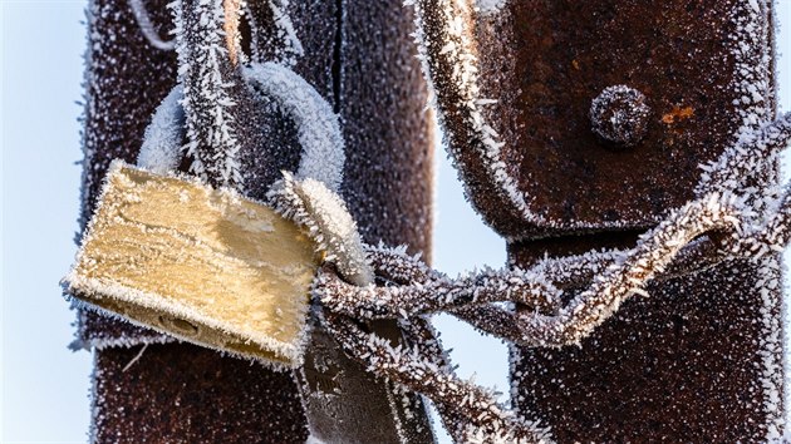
> Compute the depth of the padlock shackle near (305, 121) in camera coordinates. I need it in m. A rough figure will do.
I'd say 0.39 m.
> From the padlock shackle near (305, 121), how far is the round bolt head near (620, 116) (m)? A rough figure will do.
roughly 0.07 m
> Am I right that point (372, 211) is closer to the camera than point (578, 116), or not? Write 1 for yes and 0 for no.
0
> is the round bolt head further away than 0.96 m from cam
Write 1 for yes and 0 for no.
0
> Kindly provide the distance between the brass padlock near (197, 266) and point (578, 116). I need it in m. A rough figure will do.
Just about 0.09 m.
> Camera-wise, the brass padlock near (197, 266) or point (317, 34), which is closer?
Pretty sure it's the brass padlock near (197, 266).
> I want to know how far point (658, 364) is from the camera. I need it in m. A rough figure will do.
Somewhere near 0.39 m.
